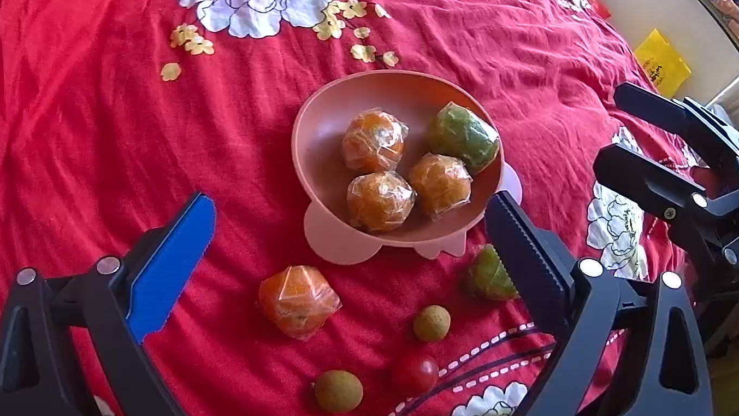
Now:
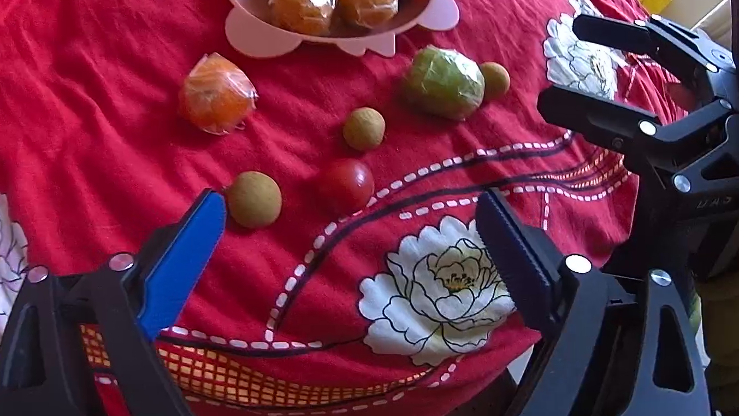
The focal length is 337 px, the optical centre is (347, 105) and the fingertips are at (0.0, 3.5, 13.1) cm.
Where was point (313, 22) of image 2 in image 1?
[393, 225]
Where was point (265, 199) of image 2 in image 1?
[349, 393]
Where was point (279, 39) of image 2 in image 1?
[360, 245]
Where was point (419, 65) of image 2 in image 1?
[485, 266]
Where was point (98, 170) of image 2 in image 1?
[185, 365]
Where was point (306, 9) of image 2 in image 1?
[389, 216]
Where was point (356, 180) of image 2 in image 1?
[424, 372]
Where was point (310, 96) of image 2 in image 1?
[384, 292]
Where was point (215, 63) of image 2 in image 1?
[302, 281]
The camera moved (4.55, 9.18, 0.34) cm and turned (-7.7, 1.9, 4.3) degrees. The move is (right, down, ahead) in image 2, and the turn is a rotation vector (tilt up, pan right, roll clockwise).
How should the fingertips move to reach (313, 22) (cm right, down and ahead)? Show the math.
In image 1: (393, 225)
Lens distortion: small
Without the rotation = (393, 225) rotated by (7.7, -1.9, -4.3) degrees = (387, 172)
Parallax in y = 172 − 22 = 150 px
Pixels from centre = 172 − 105 = 67 px
Depth = (focal length × move down − pixels from centre × move ahead) ÷ parallax = (337 × 9.18 − 67 × 0.34) ÷ 150 = (3093.66 − 22.78) ÷ 150 = 3070.88 ÷ 150 = 20.5 cm
Right of the camera = (x − centre x) × depth ÷ focal length = (313 − 347) × 20.5 ÷ 337 = -2.1 cm
Down from the camera = (y − centre y) × depth ÷ focal length = (22 − 105) × 20.5 ÷ 337 = -5.0 cm
Offset = (right, down, depth) − fingertips = (-2.1, -5.0, 20.5) − (0.0, 3.5, 13.1) = (-2.1, -8.5, 7.4) cm
Would the fingertips close on that exact spot? no
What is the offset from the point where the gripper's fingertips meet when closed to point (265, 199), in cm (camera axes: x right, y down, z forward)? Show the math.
In image 1: (349, 393)
Lens distortion: too large to triangulate
Estimated depth ≈ 14.4 cm
Right of the camera ≈ -3.7 cm
Down from the camera ≈ 4.2 cm
Offset = (right, down, depth) − fingertips = (-3.7, 4.2, 14.4) − (0.0, 3.5, 13.1) = (-3.7, 0.7, 1.3) cm
Would the fingertips close on that exact spot? maybe
